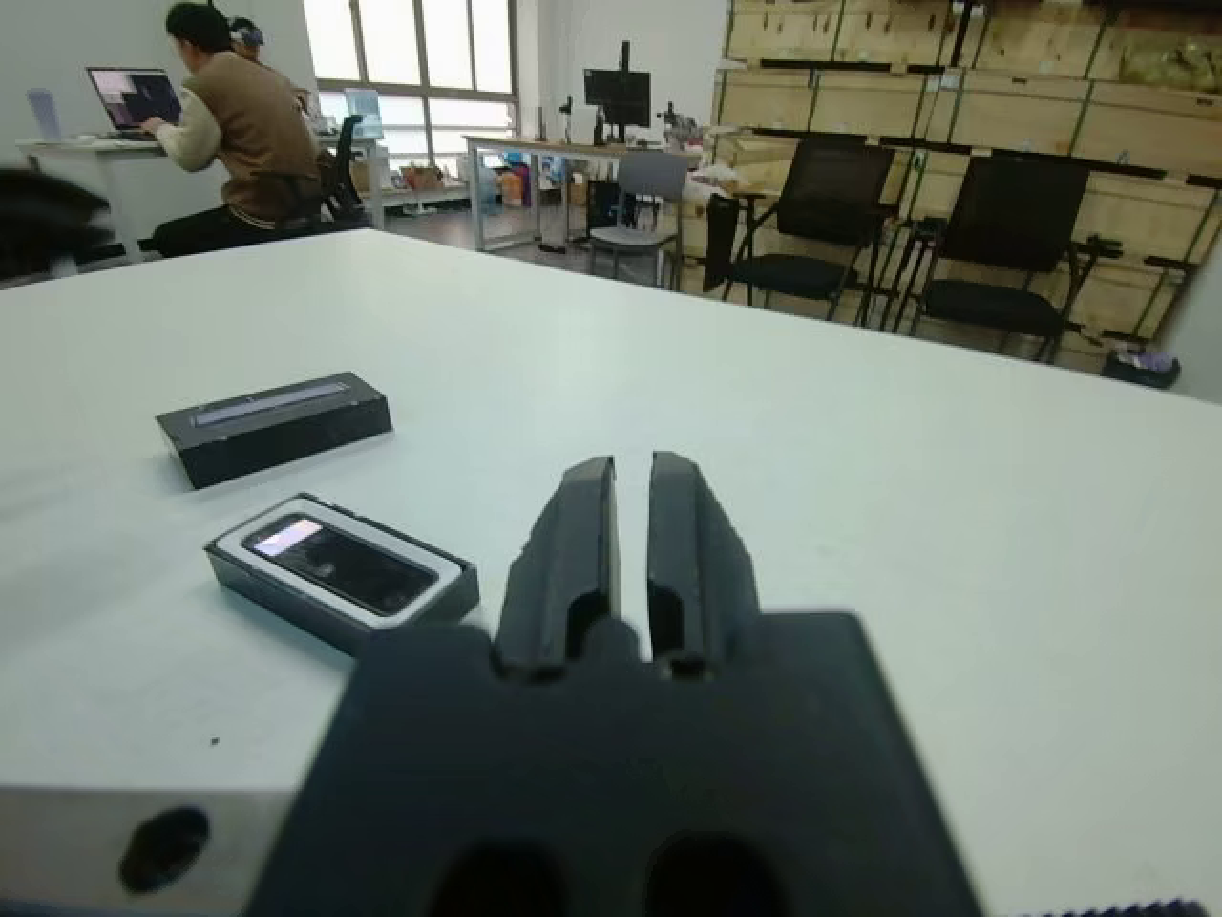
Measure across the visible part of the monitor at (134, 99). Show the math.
Real size: about 22.5 cm
Edge pixels: (134, 69), (134, 127)
Apparent size = 127 - 69 = 58 px
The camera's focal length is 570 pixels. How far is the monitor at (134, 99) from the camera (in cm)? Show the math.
Distance from the camera = focal length * real size / apparent size = 570 * 22.5 / 58 = 221.1 cm
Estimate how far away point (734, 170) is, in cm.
278.5
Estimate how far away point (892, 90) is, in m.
2.405
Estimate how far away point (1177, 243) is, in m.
2.018
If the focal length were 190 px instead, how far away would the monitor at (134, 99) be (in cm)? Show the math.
Distance from the camera = focal length * real size / apparent size = 190 * 22.5 / 58 = 73.7 cm
